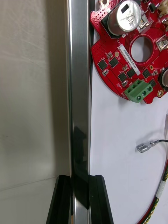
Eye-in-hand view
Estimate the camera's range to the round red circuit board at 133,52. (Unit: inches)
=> 4.6 in
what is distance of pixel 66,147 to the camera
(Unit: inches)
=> 4.6 in
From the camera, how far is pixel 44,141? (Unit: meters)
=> 0.110 m
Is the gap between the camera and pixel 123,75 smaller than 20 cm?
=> yes
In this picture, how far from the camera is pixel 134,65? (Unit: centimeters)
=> 11.7 cm
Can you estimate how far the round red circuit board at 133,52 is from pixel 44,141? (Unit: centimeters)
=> 10.4 cm
